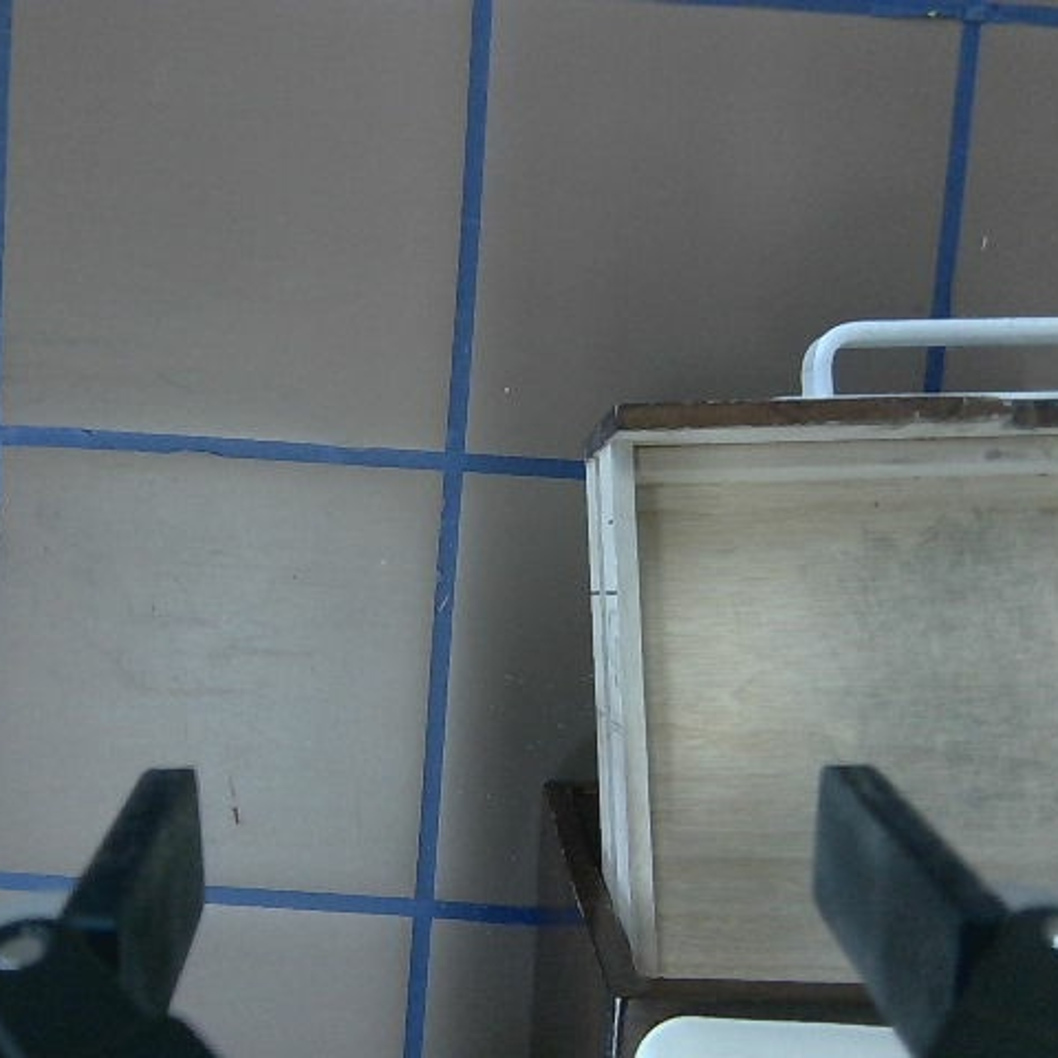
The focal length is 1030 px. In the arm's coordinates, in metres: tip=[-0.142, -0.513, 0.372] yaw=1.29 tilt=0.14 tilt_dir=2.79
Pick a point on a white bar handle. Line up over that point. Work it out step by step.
White bar handle: at (1026, 329)
Going straight down, the gripper lands at: (466, 551)
Gap right in the picture ≈ 0.213 m
Gap up in the picture ≈ 0.095 m
Picture right, in the arm's axes = (cos(yaw), sin(yaw)) = (cos(1.29), sin(1.29)) = (0.277, 0.961)
Picture up, in the arm's axes = (-sin(yaw), cos(yaw)) = (-0.961, 0.277)
Move = gap right × picture right + gap up × picture up = 0.213 × (0.277, 0.961) + 0.095 × (-0.961, 0.277) = (-0.032, 0.231) m
New position = tip + move = (-0.142, -0.513) + (-0.032, 0.231) = (-0.174, -0.282) m
Length of the move = √((-0.032)² + 0.231²) = 0.233 m
Lined up before moving (within 0.02 m)? 0.233 ≥ 0.02, so no
